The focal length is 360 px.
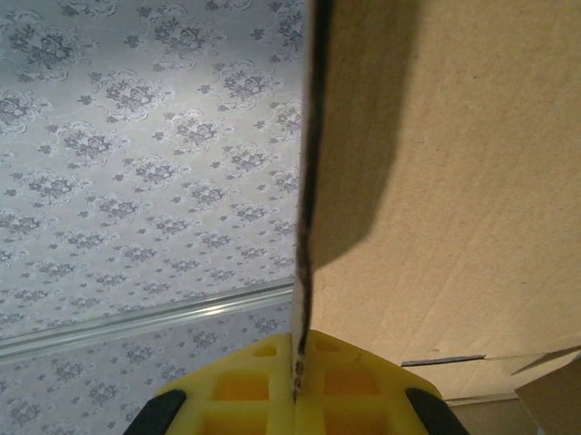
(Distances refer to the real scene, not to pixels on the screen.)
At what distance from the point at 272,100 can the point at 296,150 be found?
9.5 cm

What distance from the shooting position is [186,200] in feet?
1.769

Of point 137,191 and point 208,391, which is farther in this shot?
point 137,191

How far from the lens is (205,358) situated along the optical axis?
70.6 centimetres

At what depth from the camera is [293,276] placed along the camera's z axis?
79.5cm

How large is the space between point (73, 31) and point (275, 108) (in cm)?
22.8

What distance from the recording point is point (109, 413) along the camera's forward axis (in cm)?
63.4

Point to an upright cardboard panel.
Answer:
(306, 227)

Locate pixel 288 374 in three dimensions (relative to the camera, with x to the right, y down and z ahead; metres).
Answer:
(-0.001, 0.031, 0.070)

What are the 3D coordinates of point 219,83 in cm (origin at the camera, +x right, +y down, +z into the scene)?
(-8.5, -15.7, 41.4)

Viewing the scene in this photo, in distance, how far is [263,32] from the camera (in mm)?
382

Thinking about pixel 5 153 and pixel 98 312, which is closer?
pixel 5 153

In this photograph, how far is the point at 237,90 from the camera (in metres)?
0.425

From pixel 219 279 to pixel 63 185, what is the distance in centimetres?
34.9

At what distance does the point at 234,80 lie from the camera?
415 millimetres

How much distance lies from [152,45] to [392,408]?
15.93 inches

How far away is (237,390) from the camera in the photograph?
72 millimetres
